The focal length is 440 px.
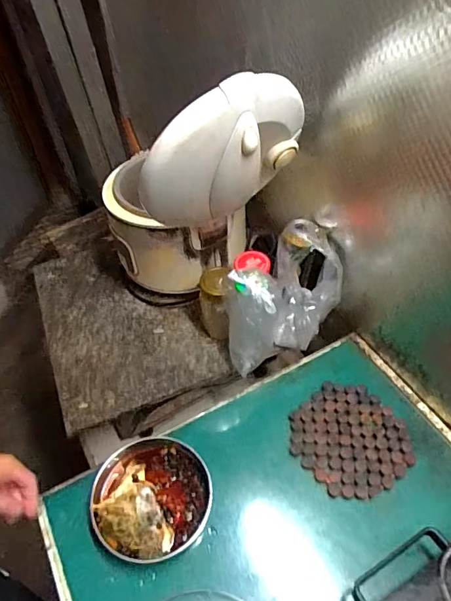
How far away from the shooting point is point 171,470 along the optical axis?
651 millimetres

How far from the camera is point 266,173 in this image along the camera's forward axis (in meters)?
0.678

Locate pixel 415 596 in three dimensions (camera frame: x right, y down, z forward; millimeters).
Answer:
(209, 327, 490)

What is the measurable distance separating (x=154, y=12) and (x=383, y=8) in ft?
1.750

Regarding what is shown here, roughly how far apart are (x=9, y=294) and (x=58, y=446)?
742 millimetres

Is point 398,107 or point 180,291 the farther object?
point 180,291

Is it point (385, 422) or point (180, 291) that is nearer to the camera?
point (385, 422)

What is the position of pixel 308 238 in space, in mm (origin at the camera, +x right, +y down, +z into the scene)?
(144, -107, 769)

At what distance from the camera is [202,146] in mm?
540

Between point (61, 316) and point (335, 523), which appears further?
point (61, 316)

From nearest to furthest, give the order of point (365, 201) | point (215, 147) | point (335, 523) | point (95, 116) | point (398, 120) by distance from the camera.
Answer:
point (215, 147)
point (335, 523)
point (398, 120)
point (365, 201)
point (95, 116)

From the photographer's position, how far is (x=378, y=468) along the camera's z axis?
0.649 metres

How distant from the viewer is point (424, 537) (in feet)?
1.820

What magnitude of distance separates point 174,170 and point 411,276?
436 mm

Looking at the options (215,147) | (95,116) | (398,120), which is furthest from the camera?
(95,116)

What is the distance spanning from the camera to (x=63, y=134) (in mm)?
1783

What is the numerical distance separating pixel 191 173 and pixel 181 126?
8.1 centimetres

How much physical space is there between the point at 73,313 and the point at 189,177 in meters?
0.442

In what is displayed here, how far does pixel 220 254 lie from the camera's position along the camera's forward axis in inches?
34.06

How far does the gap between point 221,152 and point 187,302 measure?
15.41 inches

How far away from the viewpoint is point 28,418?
70.35 inches

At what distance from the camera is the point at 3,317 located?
197.5 centimetres

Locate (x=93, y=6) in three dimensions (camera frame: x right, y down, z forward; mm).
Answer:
(-358, -799, 1204)
